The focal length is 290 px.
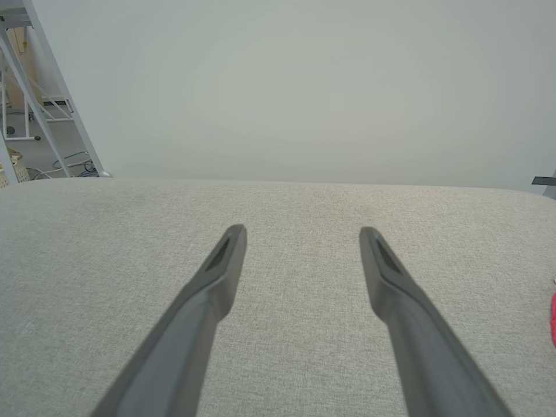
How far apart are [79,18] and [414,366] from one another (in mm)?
863

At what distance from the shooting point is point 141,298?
0.292 meters

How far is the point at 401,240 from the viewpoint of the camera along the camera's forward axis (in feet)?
1.099

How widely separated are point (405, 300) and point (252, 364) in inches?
7.69

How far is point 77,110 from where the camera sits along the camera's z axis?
2.533 feet

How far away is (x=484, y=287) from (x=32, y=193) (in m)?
0.720

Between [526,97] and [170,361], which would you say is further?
[526,97]

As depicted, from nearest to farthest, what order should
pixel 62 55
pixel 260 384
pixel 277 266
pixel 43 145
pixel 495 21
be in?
pixel 260 384 → pixel 277 266 → pixel 495 21 → pixel 62 55 → pixel 43 145

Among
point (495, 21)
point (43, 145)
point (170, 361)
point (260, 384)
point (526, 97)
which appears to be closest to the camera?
point (170, 361)

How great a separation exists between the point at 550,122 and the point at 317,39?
0.495 metres

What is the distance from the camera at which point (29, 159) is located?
177.5 centimetres

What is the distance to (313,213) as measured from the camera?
394 millimetres

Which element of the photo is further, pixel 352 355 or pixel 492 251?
pixel 492 251

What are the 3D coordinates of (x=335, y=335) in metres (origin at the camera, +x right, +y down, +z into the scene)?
(0.050, 0.110, 0.243)

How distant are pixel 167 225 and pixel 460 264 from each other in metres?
0.362

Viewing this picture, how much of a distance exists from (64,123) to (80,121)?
2103 millimetres

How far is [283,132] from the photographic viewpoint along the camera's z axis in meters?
0.668

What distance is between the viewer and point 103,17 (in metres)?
0.609

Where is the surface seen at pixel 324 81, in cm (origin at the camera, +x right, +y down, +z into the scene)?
(9.6, -26.2, 58.1)

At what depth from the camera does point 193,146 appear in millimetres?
750

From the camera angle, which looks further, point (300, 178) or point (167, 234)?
point (300, 178)

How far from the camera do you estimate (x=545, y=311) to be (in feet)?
0.801

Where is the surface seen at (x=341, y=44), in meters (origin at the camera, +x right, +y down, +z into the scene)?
(0.122, -0.316, 0.534)
